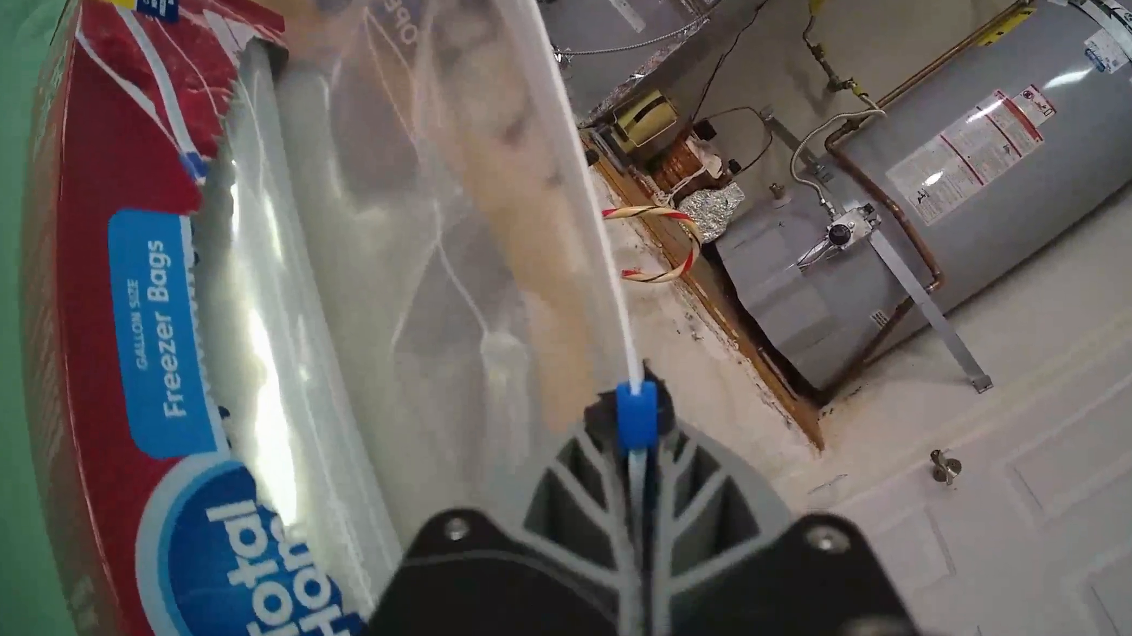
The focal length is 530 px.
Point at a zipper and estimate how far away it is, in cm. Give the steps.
Position in the image: (637, 414)
Endpoints: (636, 384), (639, 450)
Apparent size = √((639 - 636)² + (450 - 384)²) = 66 px
True size ≈ 1.4 cm
Distance from the camera = focal length · true size / apparent size = 530 · 1.4 / 66 = 11.2 cm
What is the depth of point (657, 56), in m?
1.37
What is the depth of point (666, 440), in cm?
10.3
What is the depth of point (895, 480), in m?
1.25
